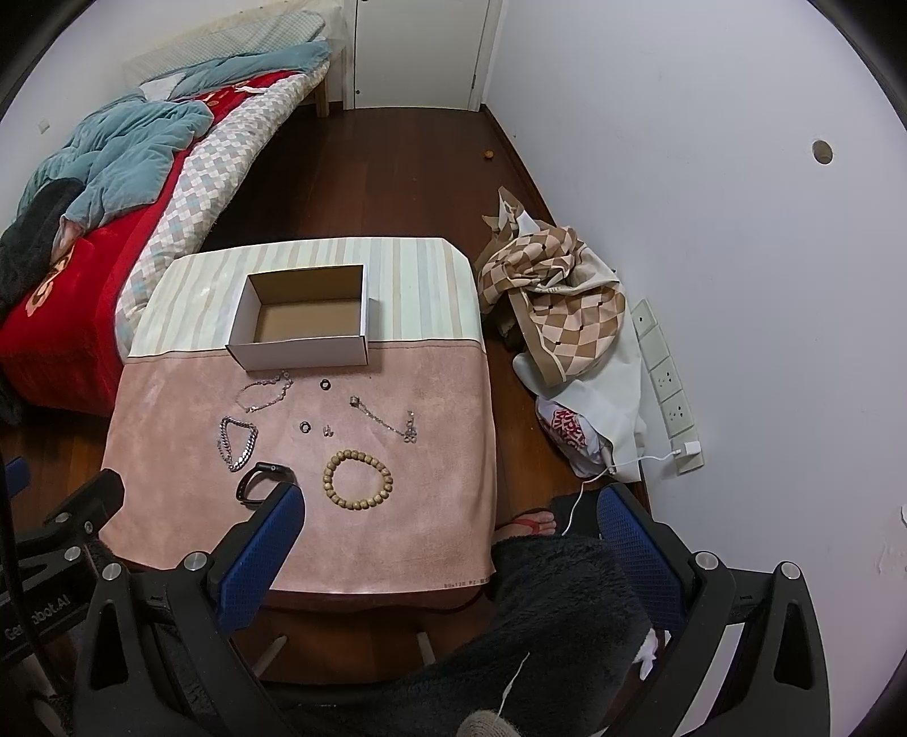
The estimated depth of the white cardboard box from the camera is 464 mm.
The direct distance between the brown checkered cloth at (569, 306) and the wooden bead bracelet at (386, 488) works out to 672 mm.
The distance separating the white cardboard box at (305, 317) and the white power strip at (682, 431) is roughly 786 mm.
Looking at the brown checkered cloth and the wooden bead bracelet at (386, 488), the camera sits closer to the wooden bead bracelet.
